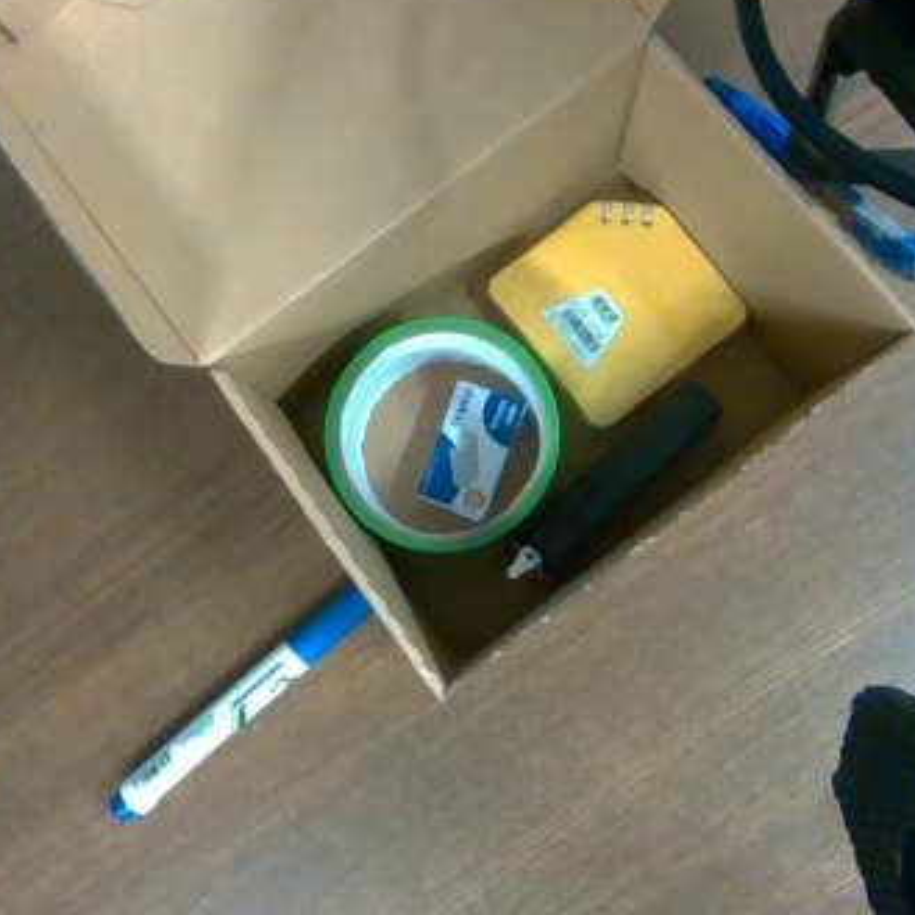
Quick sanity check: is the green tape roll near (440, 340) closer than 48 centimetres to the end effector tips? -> yes
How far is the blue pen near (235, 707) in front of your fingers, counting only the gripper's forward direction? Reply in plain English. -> The blue pen near (235, 707) lies ahead of the gripper tips, along the gripper axis, by 210 millimetres.
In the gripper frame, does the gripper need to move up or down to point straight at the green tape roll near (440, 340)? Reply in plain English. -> In the gripper frame, pointing straight at the green tape roll near (440, 340) requires the gripper to move down.
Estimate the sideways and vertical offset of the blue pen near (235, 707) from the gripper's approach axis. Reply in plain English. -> The sideways and vertical offset from the gripper's axis to the blue pen near (235, 707) is 73 millimetres left and 199 millimetres down.
